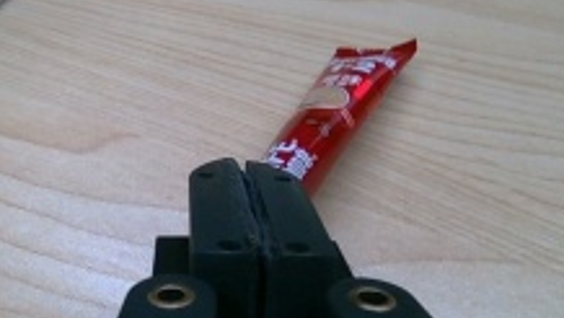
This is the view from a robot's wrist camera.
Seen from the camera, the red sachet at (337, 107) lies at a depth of 156 millimeters.
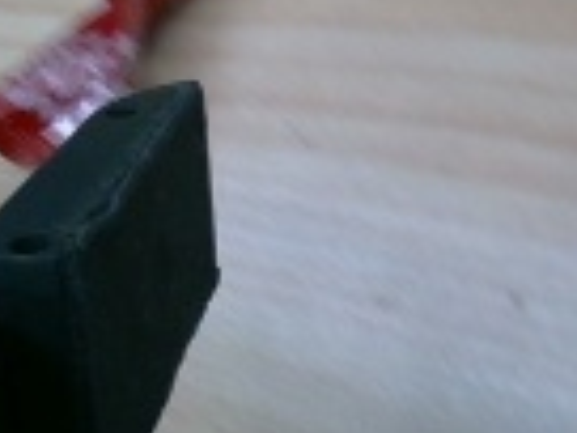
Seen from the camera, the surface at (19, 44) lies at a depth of 184 millimeters.
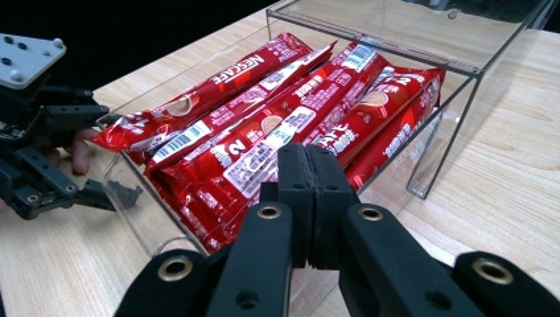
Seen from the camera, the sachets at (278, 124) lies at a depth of 140 millimeters.
